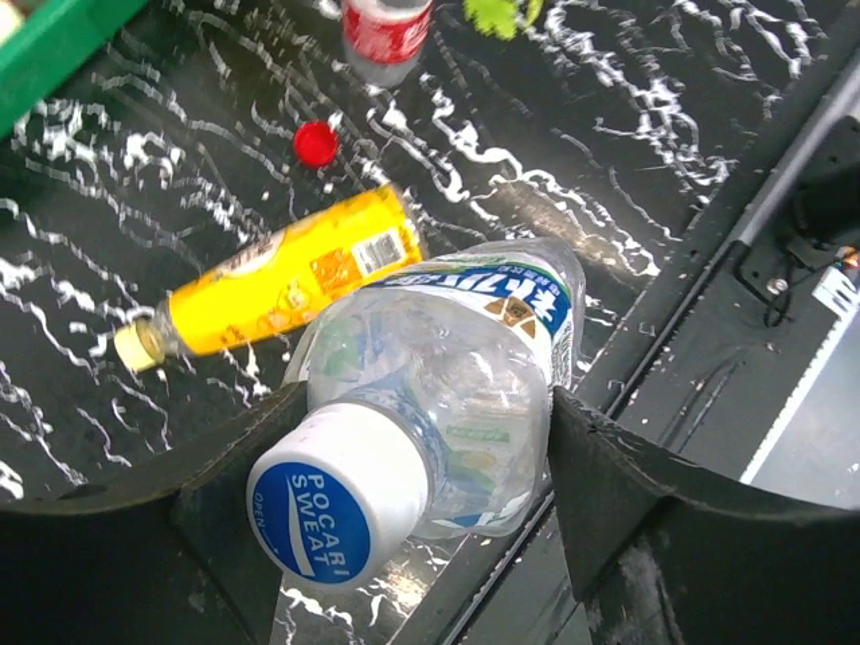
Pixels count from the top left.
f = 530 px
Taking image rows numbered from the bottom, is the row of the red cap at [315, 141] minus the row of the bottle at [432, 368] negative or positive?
positive

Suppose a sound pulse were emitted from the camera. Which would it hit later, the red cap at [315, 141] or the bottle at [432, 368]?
the red cap

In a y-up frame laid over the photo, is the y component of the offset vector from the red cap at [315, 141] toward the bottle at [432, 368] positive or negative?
negative

